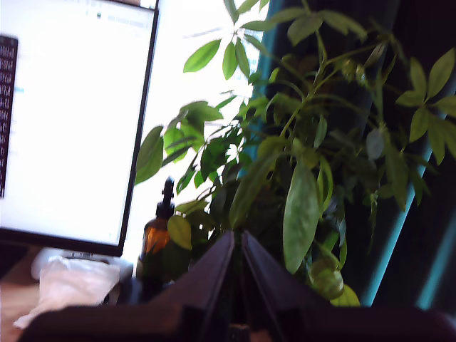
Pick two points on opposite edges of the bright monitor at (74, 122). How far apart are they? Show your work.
Actual size ≈ 15.8 cm
Opposite edges: (11, 114), (141, 132)
Size in the image = √((141 − 11)² + (132 − 114)²) = 131 px
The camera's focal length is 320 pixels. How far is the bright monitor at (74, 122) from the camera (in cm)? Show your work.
Distance from the camera = focal length × actual size / size in the image = 320 × 15.8 / 131 = 38.6 cm
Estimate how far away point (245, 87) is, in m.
0.555
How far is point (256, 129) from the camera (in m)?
0.506
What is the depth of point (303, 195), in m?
0.239
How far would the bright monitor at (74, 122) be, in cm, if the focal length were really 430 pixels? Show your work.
Distance from the camera = focal length × actual size / size in the image = 430 × 15.8 / 131 = 51.9 cm
